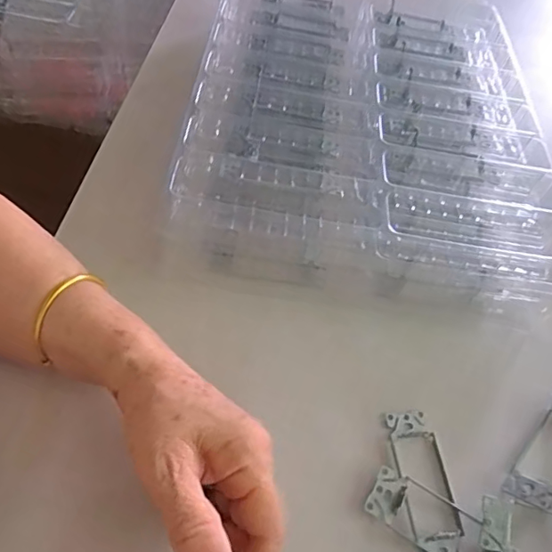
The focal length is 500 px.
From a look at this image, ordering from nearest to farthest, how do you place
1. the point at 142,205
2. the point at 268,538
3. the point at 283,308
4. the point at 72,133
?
1. the point at 268,538
2. the point at 283,308
3. the point at 142,205
4. the point at 72,133

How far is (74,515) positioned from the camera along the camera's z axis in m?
0.336

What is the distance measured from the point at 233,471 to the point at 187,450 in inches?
1.13

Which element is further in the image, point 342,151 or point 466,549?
point 342,151

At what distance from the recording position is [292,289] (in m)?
0.437

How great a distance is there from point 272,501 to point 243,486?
18 mm

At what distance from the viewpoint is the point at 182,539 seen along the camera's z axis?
252mm

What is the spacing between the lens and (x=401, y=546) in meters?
0.346

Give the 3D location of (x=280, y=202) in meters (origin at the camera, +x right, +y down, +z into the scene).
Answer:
(0.004, -0.062, 0.416)

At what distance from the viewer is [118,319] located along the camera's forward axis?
1.090 ft

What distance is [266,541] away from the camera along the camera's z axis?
281 millimetres

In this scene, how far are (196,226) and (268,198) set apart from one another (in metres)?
0.064

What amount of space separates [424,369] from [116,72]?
64.9 cm

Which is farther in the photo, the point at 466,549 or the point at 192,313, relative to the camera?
the point at 192,313

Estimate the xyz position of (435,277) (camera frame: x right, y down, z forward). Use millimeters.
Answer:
(137, 1, 426)

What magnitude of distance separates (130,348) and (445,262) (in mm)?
252

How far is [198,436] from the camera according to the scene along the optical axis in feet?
0.925

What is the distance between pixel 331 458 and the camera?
0.374 m

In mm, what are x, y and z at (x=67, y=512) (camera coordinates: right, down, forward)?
(-134, 151, 337)

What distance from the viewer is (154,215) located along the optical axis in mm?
483

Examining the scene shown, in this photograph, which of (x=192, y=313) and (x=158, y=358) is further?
(x=192, y=313)

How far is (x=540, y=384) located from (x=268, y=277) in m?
0.250

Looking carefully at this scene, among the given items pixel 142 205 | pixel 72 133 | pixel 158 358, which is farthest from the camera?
pixel 72 133
